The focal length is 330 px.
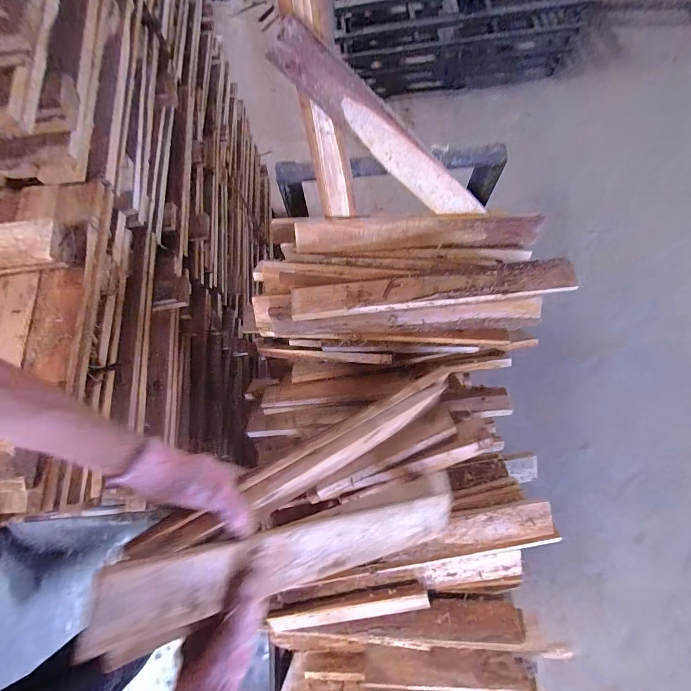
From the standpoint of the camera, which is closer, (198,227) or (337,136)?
(337,136)

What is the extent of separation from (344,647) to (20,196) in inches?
41.41

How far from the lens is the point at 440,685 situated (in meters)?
0.647

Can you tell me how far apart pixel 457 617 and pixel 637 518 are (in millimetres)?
1496

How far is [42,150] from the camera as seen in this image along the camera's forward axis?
502 mm

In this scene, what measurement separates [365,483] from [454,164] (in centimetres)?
59.2

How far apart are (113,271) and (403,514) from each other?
0.609m

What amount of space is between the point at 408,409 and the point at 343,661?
23.69 inches

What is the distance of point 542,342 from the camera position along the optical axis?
1708 mm

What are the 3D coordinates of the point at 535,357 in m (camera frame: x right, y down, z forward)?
(0.972, 0.062, 1.702)

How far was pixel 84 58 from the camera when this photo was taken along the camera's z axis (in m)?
0.610

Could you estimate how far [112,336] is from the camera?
0.564m

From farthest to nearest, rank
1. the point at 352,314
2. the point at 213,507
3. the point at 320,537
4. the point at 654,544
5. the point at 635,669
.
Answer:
the point at 654,544 > the point at 635,669 > the point at 352,314 > the point at 320,537 > the point at 213,507

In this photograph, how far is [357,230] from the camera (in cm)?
64.3

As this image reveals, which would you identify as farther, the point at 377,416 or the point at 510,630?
the point at 510,630

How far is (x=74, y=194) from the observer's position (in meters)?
0.538

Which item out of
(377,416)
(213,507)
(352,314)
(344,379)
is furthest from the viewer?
(344,379)

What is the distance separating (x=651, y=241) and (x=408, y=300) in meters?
1.876

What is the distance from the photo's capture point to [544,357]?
1.709 m

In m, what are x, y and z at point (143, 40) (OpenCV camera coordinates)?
(-0.450, -0.680, 0.744)

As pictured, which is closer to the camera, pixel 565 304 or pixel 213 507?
pixel 213 507

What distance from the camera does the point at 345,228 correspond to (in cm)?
63.9

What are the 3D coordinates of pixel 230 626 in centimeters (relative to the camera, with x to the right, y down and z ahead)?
(-11.5, 28.1, 33.4)
